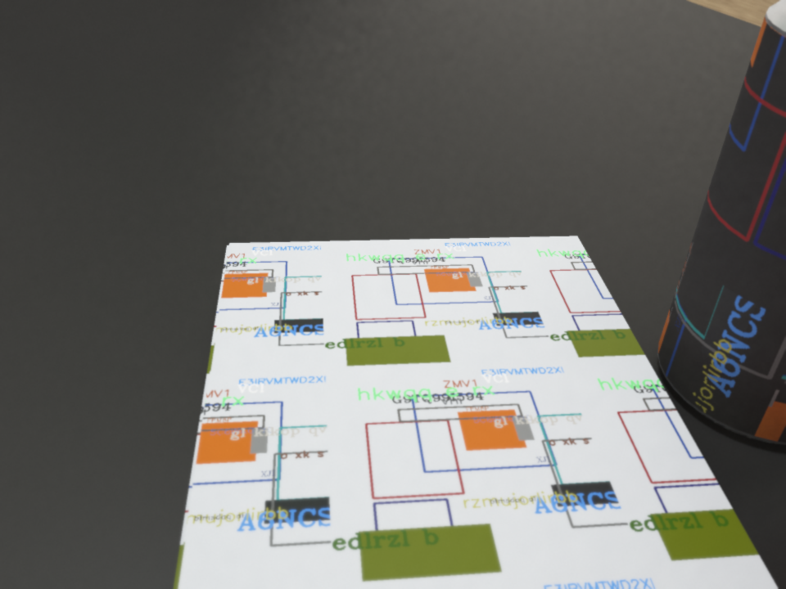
Q: Which object has the greater depth, the spot at pixel (453,101) or the spot at pixel (342,347)? Answer in a sentence.
A: It's the spot at pixel (453,101).
Q: Work out whether the spot at pixel (359,264) or the spot at pixel (627,402) is the more distant one. Answer in a sentence.
A: The spot at pixel (359,264), it's more distant.
Q: depth of the spot at pixel (437,479)
A rough figure will do. Tell me briefly.
A: 188 mm from the camera.
Q: Give the depth of the spot at pixel (468,250) relative to the camera. A rough figure will do. Tell me briefly.
A: Somewhere near 277 mm.
Q: How far is the spot at pixel (468,250) from the spot at pixel (359,264)? A rough figure will do. Tell me briefly.
A: roughly 43 mm
Q: The spot at pixel (85,273) is how far from the camera? A rough figure will do. Tell me briefly.
A: Approximately 290 mm.
Q: What distance separates the spot at pixel (627,402) from the spot at pixel (437,479)? A rough figure will do. Tell me briefly.
A: Around 64 mm.
